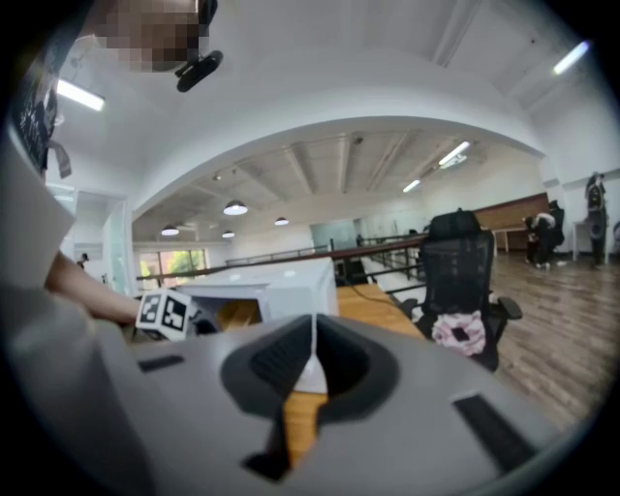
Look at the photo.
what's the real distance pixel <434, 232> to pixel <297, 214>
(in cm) 557.6 cm
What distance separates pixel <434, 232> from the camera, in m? 0.825 m
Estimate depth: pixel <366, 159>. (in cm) 416.0 cm
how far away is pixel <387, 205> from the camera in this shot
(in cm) 539.5 cm
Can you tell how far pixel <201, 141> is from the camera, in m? 1.311 m
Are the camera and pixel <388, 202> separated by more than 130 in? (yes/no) yes
